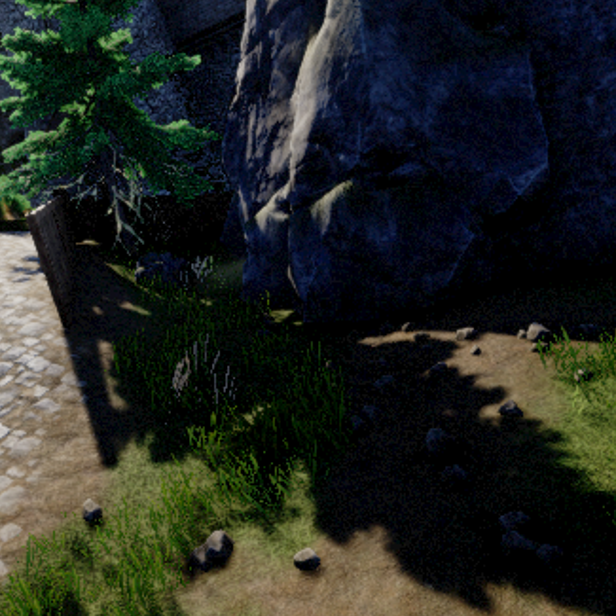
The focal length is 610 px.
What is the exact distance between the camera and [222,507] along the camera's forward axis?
6.36 meters

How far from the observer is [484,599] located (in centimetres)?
473

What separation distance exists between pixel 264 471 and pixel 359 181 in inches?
214

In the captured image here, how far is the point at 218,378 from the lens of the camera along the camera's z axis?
9.21m

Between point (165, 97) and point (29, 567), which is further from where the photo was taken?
point (165, 97)

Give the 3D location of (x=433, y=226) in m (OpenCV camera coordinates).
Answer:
(1.92, -1.35, 9.75)

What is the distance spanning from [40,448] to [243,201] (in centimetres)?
762

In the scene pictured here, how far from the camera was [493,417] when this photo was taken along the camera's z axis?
6.62 m

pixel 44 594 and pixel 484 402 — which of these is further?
pixel 484 402

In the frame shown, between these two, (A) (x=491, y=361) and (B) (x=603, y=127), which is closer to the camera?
(A) (x=491, y=361)

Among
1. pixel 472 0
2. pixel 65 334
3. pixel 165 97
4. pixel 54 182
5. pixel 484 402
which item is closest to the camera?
pixel 484 402

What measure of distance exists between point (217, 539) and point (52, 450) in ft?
9.20

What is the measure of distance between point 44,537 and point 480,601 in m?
3.71

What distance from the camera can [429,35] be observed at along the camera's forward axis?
1006cm

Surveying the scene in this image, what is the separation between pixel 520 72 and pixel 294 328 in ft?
18.5

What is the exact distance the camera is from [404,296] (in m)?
9.93

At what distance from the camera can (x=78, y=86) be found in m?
13.8

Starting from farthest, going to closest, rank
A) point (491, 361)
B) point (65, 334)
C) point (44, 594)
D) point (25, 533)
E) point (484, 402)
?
1. point (65, 334)
2. point (491, 361)
3. point (484, 402)
4. point (25, 533)
5. point (44, 594)

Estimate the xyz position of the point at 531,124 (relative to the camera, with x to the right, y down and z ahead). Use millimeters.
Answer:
(3465, -2949, 9684)

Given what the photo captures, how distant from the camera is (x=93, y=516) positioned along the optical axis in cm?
624

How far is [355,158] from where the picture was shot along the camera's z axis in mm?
10018

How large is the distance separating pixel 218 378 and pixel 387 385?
8.78 ft

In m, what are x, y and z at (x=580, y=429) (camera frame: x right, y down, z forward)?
(2.46, 1.06, 6.03)
